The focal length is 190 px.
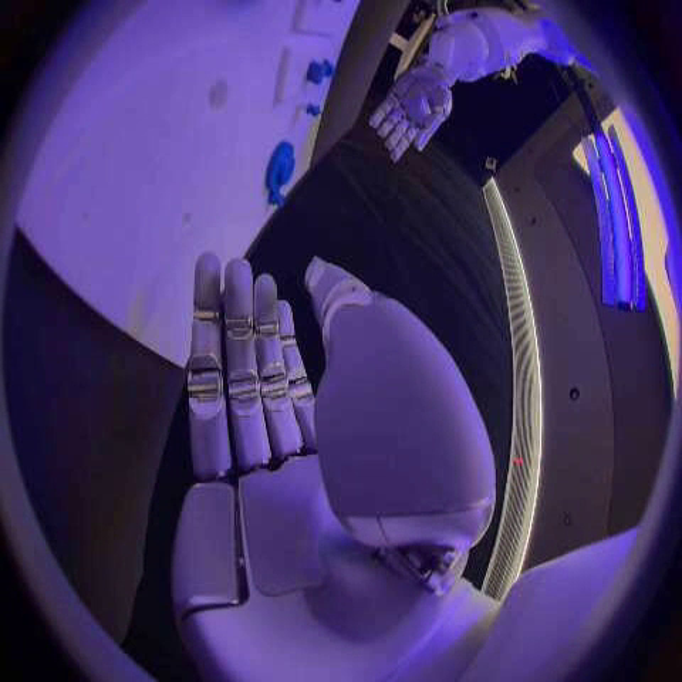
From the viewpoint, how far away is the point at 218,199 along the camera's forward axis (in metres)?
0.157

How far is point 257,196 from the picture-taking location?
0.235 m

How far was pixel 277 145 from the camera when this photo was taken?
205 mm

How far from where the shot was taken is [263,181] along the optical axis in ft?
0.743

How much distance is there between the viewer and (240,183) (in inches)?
7.09

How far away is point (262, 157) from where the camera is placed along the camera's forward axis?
0.189 meters

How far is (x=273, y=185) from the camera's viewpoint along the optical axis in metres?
0.241

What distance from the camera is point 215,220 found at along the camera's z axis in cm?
17.0
